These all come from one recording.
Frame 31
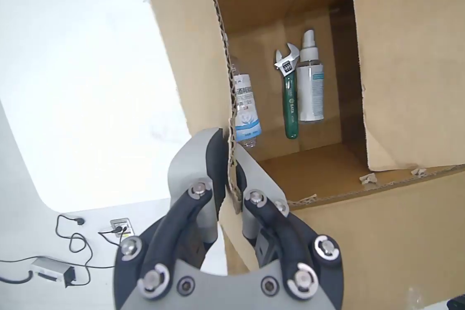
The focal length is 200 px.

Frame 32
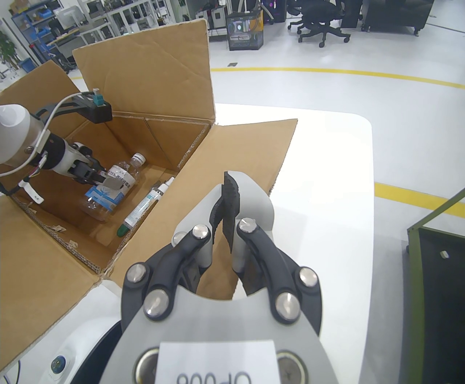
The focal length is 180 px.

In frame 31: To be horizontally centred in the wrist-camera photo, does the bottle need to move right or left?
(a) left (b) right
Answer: a
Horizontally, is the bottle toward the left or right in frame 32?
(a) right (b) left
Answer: b
